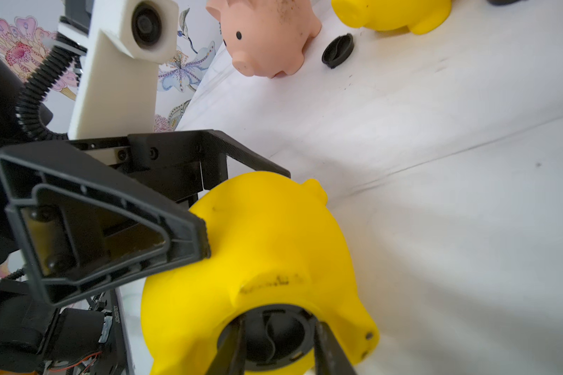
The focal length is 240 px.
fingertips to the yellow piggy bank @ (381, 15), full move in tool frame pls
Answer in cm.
Move the gripper 7.4 cm right, 12.5 cm up and 15.1 cm forward.

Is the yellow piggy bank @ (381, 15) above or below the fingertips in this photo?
The yellow piggy bank @ (381, 15) appears above the fingertips in the photo.

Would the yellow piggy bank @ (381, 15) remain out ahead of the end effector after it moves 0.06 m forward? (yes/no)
yes

